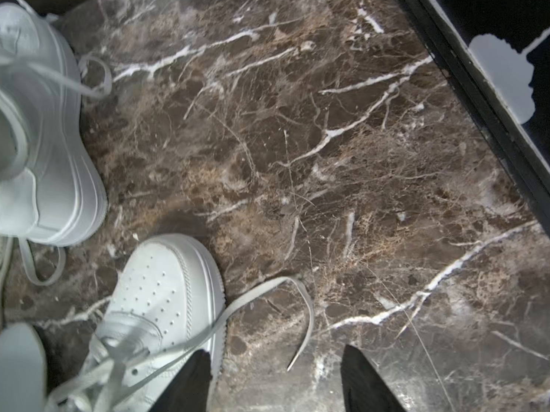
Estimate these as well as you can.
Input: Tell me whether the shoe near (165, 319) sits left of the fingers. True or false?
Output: True
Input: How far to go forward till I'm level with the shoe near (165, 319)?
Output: 80 millimetres
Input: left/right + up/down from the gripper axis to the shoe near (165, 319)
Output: Left 85 millimetres; down 67 millimetres
